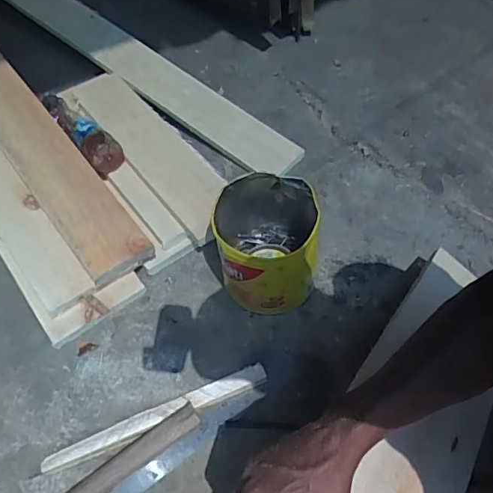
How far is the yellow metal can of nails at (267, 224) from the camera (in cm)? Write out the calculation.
Edges: (265, 172), (265, 314)
Real span ≈ 20.6 cm
Span in the image = 314 − 172 = 142 px
Focal length ≈ 480 px
Depth = focal length × real span / span in the image = 480 × 20.6 / 142 = 69.6 cm
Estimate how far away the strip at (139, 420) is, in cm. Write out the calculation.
Edges: (39, 469), (264, 370)
Real span ≈ 32.1 cm
Span in the image = √((264 − 39)² + (469 − 370)²) = 246 px
Depth = focal length × real span / span in the image = 480 × 32.1 / 246 = 62.6 cm
